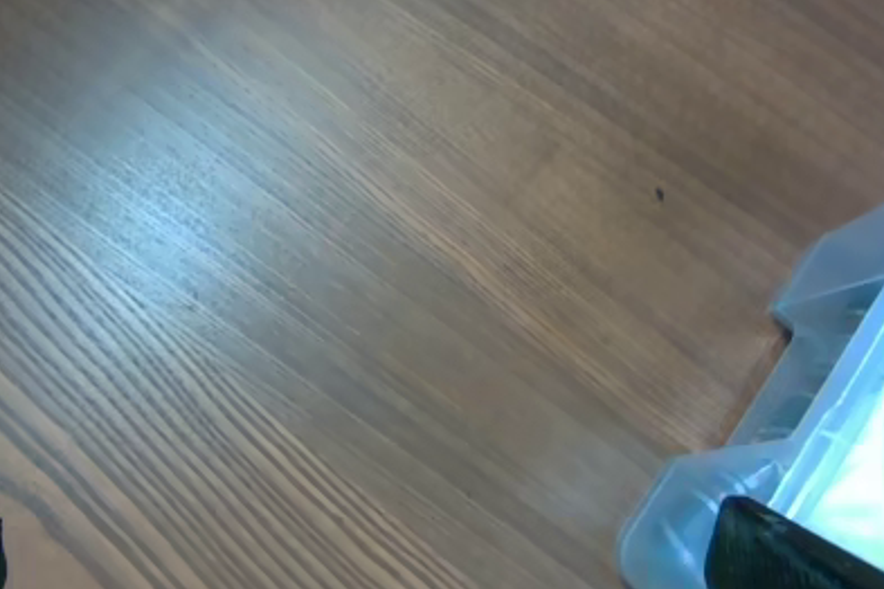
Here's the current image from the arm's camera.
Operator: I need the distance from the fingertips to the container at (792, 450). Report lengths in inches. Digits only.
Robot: 10.2
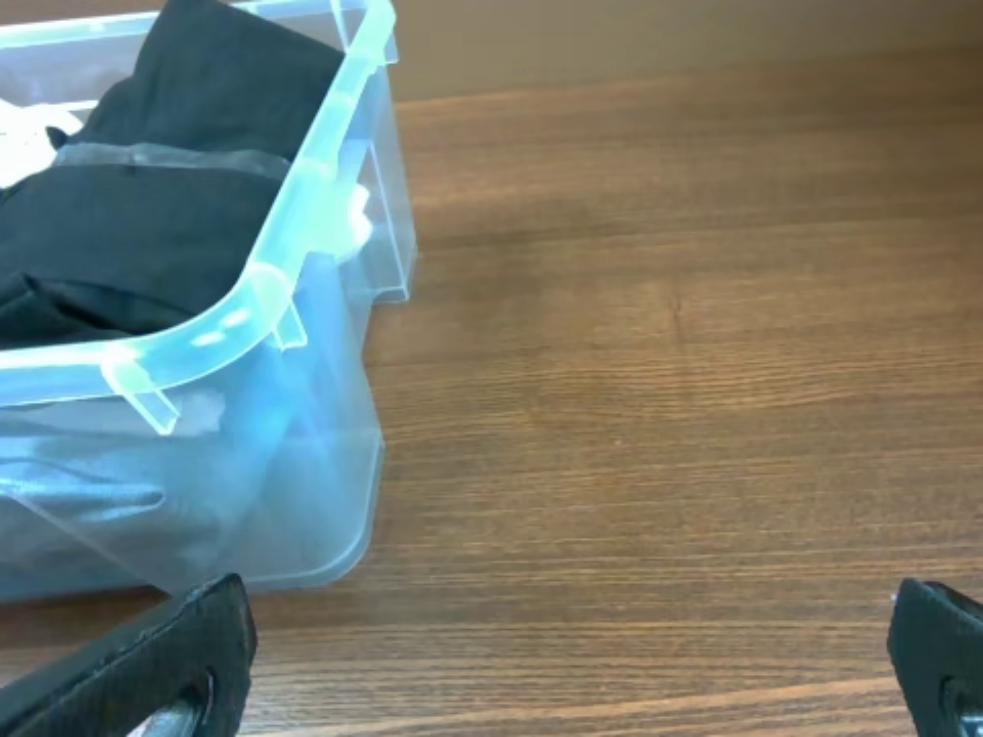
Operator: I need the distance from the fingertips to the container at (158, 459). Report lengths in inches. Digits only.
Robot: 6.1
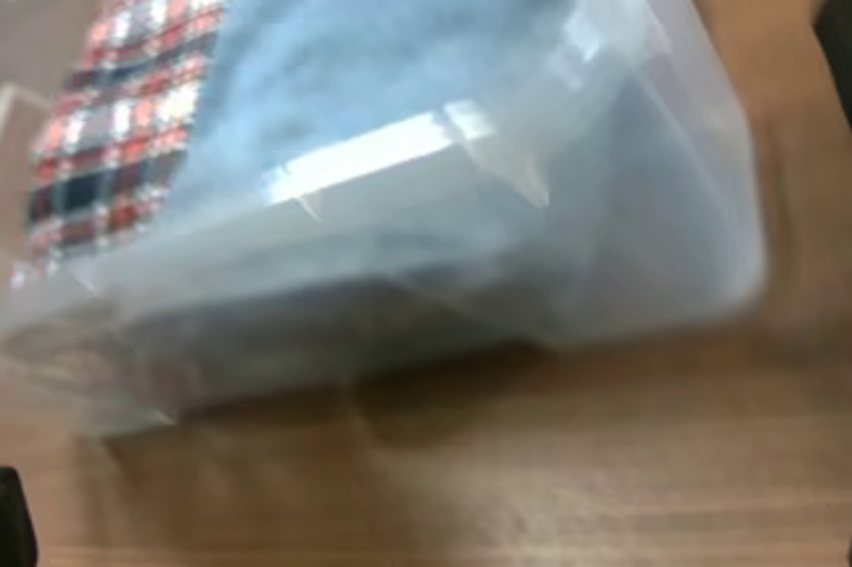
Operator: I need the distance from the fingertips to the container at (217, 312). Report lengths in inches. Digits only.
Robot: 6.8
